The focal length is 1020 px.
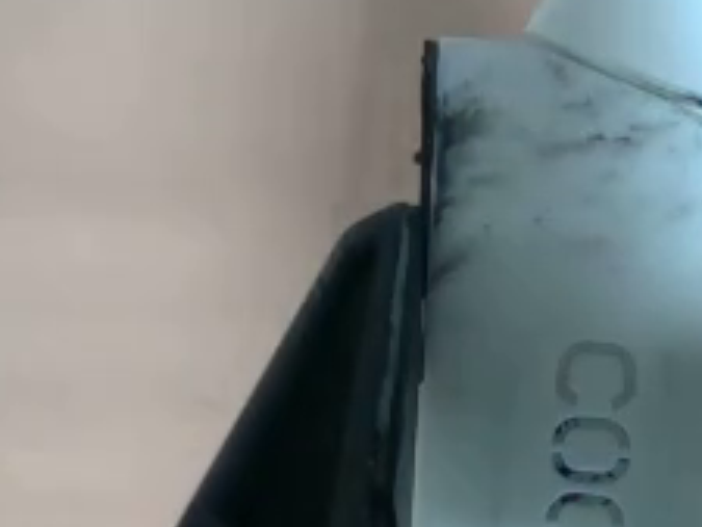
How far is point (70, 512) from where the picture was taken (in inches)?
13.81

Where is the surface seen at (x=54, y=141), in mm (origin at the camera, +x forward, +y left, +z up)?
(409, 109, 46)

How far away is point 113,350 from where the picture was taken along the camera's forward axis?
1.218 ft

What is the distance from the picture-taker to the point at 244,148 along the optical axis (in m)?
0.40

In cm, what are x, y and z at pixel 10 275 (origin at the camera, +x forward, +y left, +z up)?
(38.9, 11.8, -0.5)

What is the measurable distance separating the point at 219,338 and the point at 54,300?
0.202 ft

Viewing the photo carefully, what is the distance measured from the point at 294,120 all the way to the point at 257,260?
0.193 feet

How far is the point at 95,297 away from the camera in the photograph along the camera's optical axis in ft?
1.25

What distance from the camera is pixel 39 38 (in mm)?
429

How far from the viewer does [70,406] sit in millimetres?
365

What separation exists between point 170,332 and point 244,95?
98 millimetres

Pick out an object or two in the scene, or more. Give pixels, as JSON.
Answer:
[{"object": "blade", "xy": [597, 481]}]

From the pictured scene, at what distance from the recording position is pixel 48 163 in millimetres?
405

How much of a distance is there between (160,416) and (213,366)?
24mm

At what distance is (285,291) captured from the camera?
37.1cm
